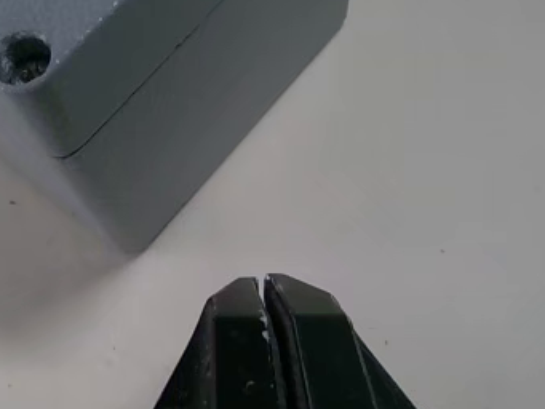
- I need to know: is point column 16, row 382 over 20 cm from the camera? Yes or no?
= No
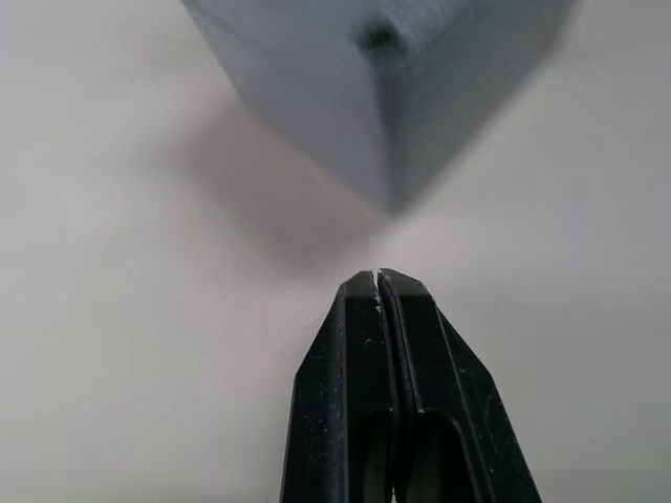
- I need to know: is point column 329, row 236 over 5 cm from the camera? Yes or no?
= Yes
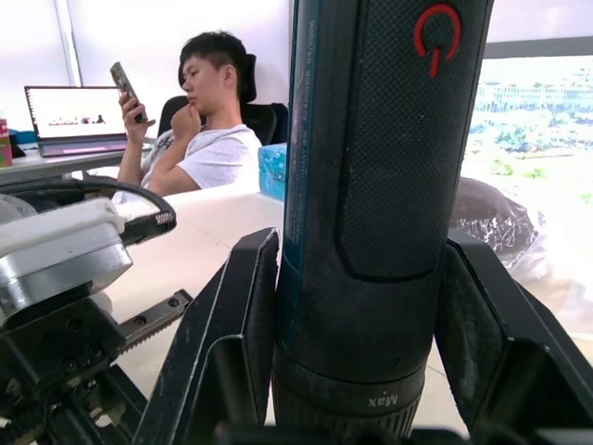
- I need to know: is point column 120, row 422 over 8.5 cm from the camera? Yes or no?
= Yes
